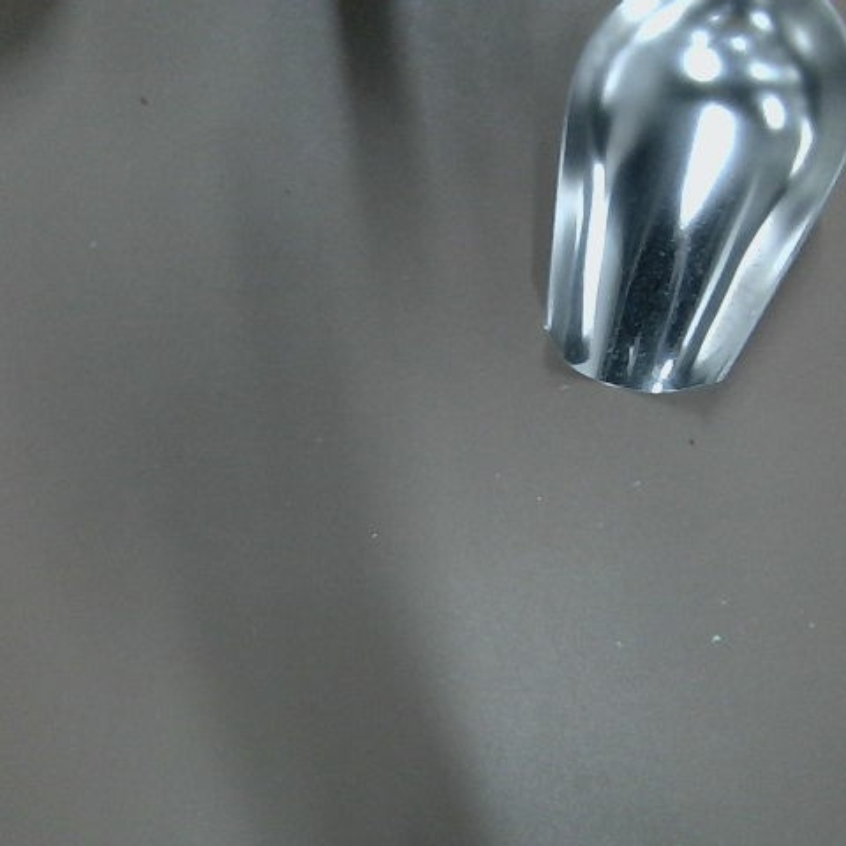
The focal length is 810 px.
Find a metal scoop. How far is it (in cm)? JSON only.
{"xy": [712, 115], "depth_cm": 28.3}
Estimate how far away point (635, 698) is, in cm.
32.8
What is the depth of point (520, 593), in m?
0.33
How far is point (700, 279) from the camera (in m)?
0.29
